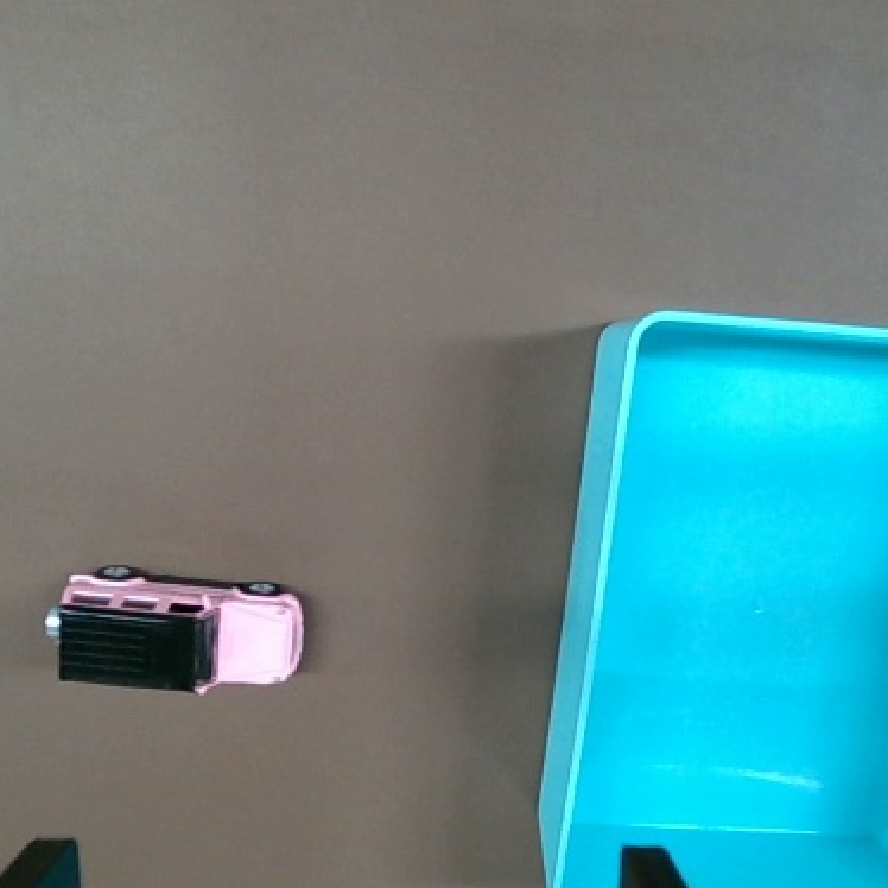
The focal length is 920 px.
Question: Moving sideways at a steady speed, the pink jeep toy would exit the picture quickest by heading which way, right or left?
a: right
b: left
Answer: b

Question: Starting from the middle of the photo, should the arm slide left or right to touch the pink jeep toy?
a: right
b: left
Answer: b

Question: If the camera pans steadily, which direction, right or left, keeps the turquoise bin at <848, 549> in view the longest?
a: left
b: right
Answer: b

